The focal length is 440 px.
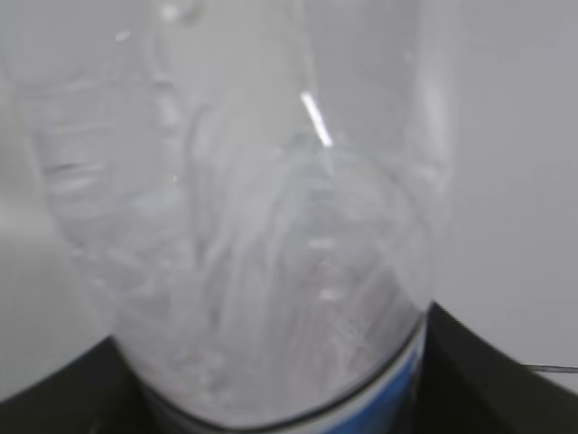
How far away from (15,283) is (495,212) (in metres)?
0.28

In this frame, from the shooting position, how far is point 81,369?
7.5cm

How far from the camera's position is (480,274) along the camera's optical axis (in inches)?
12.16

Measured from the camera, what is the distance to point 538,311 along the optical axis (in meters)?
0.30

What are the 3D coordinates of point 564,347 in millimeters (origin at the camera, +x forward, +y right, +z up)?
(295, 181, -97)

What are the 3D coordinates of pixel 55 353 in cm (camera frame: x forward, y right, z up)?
(20.4, -10.8, -7.0)

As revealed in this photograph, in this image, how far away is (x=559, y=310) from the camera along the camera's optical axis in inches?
11.72

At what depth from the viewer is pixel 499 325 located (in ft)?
1.01

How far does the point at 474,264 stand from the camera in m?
0.31

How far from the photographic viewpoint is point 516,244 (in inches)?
12.04

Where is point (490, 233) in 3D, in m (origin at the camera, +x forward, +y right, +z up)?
(0.308, 0.138, -0.023)

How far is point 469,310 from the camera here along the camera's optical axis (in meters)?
0.31

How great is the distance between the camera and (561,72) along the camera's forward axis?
302 millimetres
